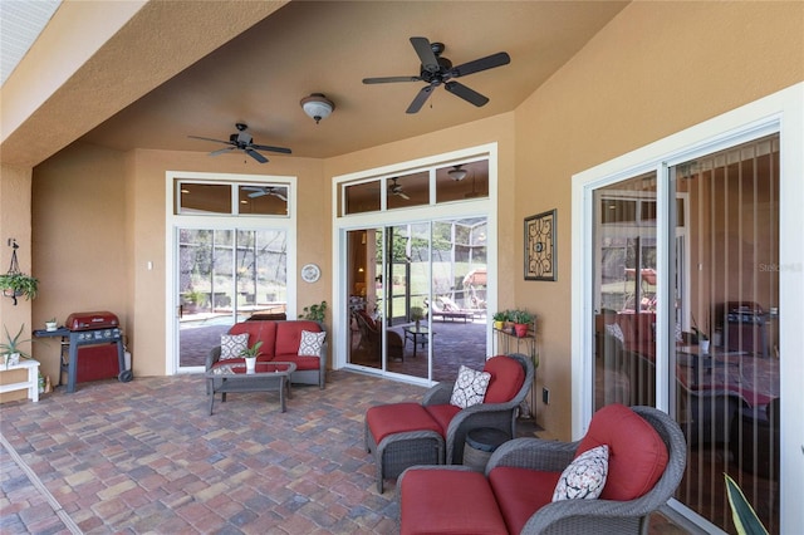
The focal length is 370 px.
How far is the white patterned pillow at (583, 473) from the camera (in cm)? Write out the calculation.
Edge pixels: (607, 445), (552, 501)
True span ≈ 37.4 cm
Span in the image = √((607 - 552)² + (501 - 445)²) = 78 px
Distance = focal length × true span / span in the image = 370 × 37.4 / 78 = 177.4 cm
